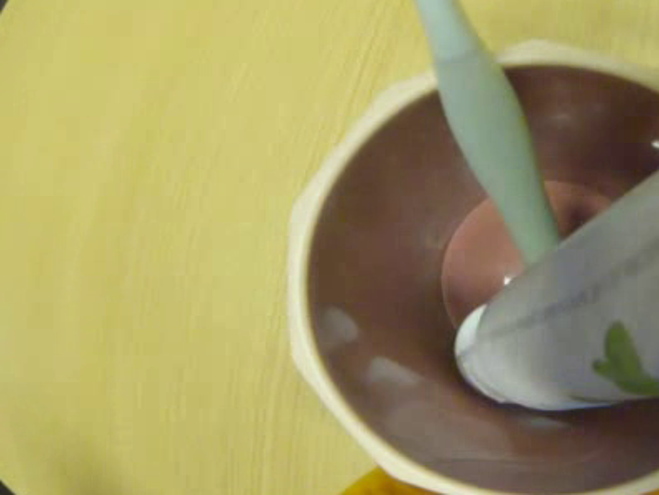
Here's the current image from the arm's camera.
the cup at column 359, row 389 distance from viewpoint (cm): 9
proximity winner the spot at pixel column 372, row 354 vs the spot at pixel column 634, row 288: spot at pixel column 634, row 288
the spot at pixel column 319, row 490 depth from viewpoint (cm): 21
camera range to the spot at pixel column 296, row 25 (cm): 23
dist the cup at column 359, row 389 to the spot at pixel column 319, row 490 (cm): 16
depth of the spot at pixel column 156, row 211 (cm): 26
